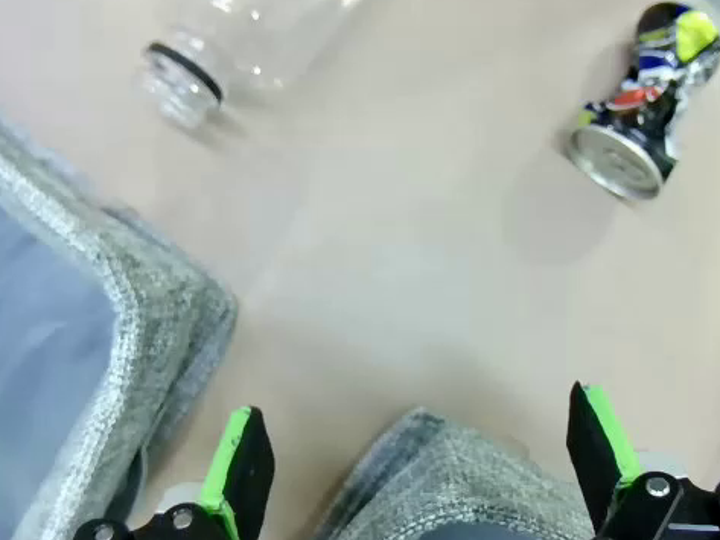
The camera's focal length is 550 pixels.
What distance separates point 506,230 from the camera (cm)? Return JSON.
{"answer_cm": 27.6}
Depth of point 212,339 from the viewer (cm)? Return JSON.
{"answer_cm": 26.9}
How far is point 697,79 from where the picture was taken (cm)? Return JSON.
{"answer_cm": 25.6}
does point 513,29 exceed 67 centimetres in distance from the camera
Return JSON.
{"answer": false}
